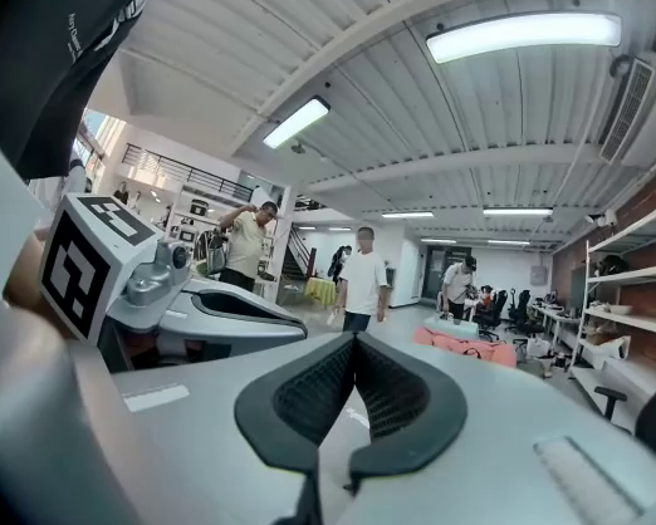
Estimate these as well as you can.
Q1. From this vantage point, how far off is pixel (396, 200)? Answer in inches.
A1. 161.9in

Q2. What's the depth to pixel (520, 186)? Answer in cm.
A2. 203.1cm

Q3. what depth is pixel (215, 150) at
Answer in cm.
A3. 295.7cm

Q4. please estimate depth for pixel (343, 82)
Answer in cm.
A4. 137.6cm

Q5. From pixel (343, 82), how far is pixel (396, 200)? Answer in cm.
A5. 313.4cm

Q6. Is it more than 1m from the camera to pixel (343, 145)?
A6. yes

